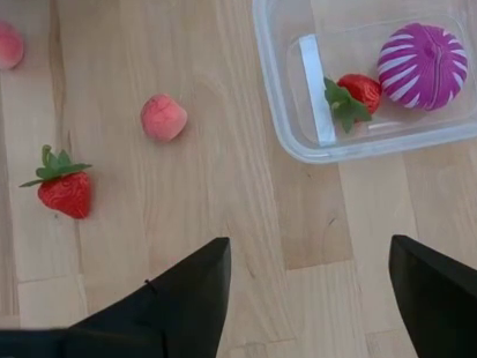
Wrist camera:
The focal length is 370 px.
Does the purple striped fruit at (x=424, y=64) appear to the left of the jaws?
No.
Which way, left or right, should the purple striped fruit at (x=424, y=64) be dragged across the image to reach the small strawberry at (x=65, y=191)?
Left.
To place the purple striped fruit at (x=424, y=64) at the small strawberry at (x=65, y=191), would a person move it down or up in the picture?
Down.
